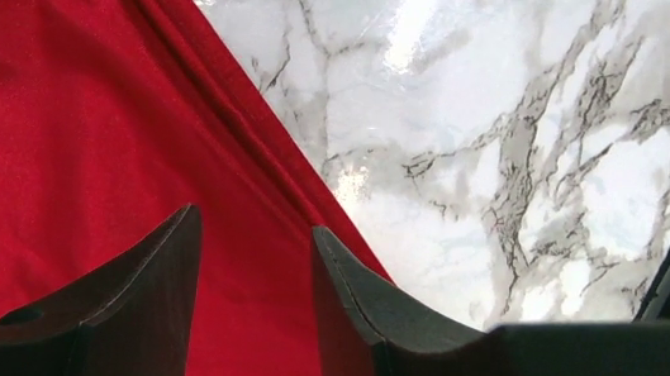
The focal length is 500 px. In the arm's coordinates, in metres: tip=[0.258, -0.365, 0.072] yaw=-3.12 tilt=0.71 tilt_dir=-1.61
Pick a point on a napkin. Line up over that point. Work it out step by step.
Napkin: at (52, 144)
Spot straight below the gripper: (248, 202)
Error right in the image ≈ -0.074 m
Error up in the image ≈ 0.024 m
Image right, in the arm's axes = (cos(yaw), sin(yaw)) = (cos(-3.12), sin(-3.12)) = (-1.000, -0.022)
Image up, in the arm's axes = (-sin(yaw), cos(yaw)) = (0.022, -1.000)
Move = error right · image right + error up · image up = -0.074 · (-1.000, -0.022) + 0.024 · (0.022, -1.000) = (0.075, -0.022) m
Target = tip + move = (0.258, -0.365) + (0.075, -0.022) = (0.333, -0.387) m
Length of the move = √(0.075² + (-0.022)²) = 0.078 m
Lined up already (within 0.02 m)? 0.078 ≥ 0.02, so no
